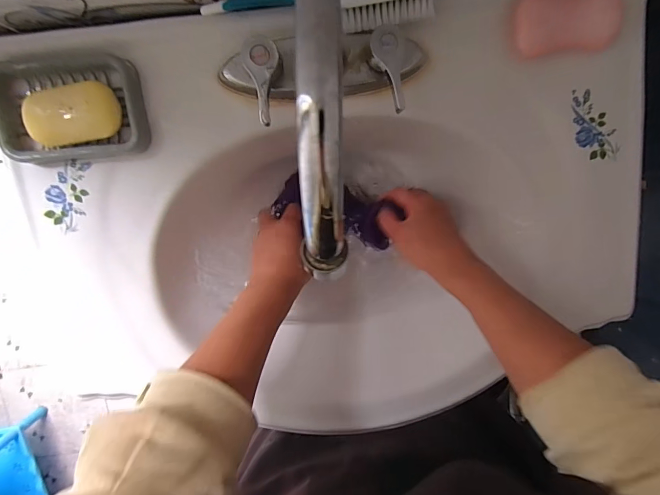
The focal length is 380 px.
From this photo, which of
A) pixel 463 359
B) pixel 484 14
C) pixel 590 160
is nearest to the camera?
pixel 484 14

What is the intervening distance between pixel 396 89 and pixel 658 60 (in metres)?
0.38

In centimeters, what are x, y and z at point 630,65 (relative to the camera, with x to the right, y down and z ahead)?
(28.2, -17.0, 33.9)

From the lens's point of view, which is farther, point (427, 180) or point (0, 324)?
point (0, 324)

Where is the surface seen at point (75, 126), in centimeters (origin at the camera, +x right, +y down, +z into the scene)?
(-21.6, -10.4, 34.2)

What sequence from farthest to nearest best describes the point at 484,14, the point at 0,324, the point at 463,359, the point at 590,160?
1. the point at 0,324
2. the point at 463,359
3. the point at 590,160
4. the point at 484,14

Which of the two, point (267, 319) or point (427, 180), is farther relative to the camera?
point (427, 180)

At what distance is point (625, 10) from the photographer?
1.054ft

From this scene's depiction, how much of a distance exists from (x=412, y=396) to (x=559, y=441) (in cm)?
17.8

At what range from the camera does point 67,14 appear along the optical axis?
327 mm

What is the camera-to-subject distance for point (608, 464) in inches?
9.01

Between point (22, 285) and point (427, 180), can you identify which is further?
point (22, 285)

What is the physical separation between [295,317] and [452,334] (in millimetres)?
181

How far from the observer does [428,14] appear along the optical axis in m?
0.31

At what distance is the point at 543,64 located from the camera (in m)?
0.34

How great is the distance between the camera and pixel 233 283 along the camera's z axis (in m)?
0.46

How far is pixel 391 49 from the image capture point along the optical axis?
29.7 centimetres

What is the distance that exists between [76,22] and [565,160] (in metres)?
0.46

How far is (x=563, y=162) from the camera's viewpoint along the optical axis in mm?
368

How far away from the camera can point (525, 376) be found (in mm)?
292

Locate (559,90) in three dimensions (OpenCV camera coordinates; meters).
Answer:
(0.219, -0.150, 0.349)

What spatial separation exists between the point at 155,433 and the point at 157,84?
0.957 feet

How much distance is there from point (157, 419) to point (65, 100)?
269 mm
